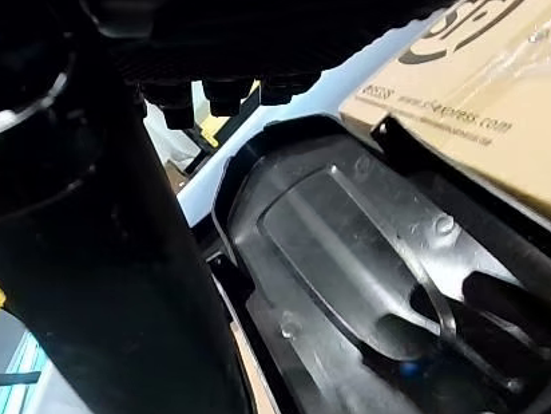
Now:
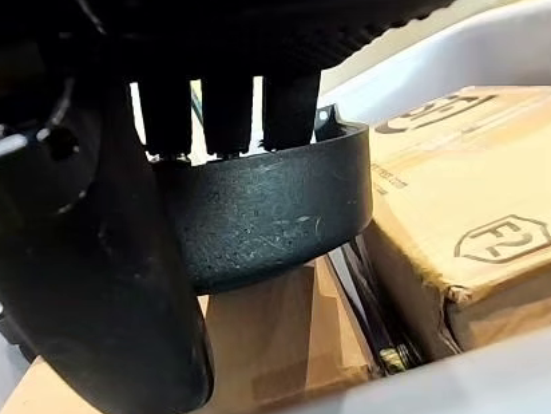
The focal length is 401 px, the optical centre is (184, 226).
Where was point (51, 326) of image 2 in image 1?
on the gripper
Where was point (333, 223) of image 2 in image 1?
moved
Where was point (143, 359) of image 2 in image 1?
on the gripper
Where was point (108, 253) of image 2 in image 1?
on the gripper
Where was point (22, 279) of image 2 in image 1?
on the gripper
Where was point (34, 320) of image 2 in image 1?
on the gripper
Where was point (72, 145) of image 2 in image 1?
on the gripper
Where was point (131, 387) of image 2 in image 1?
on the gripper
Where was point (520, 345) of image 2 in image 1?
out of view
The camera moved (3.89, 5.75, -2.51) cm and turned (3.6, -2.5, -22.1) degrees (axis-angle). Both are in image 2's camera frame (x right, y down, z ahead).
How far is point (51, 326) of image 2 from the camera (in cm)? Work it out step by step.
In image 1: it moves with the camera, so can't triangulate
Depth by eye ≈ 6.7 cm
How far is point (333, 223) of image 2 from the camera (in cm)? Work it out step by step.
In image 1: it moved, so can't triangulate
Depth by eye ≈ 9.2 cm
